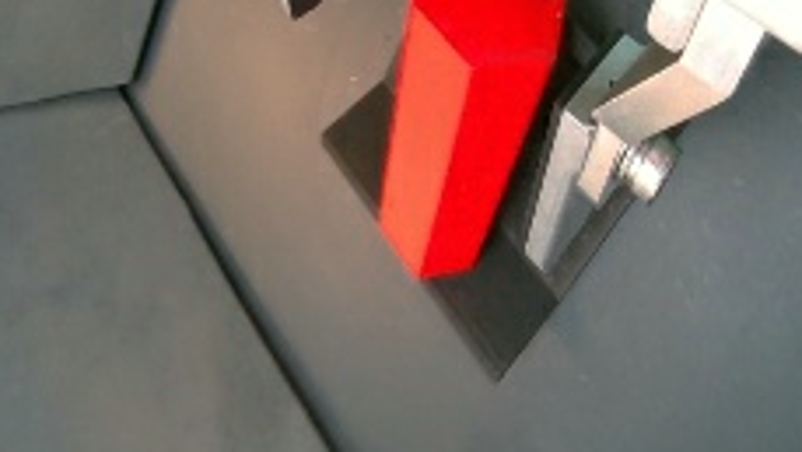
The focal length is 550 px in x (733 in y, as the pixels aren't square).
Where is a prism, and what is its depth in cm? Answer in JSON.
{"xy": [464, 92], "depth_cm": 16.0}
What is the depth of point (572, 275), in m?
0.24
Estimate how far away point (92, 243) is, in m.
0.36
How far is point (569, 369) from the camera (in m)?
0.25
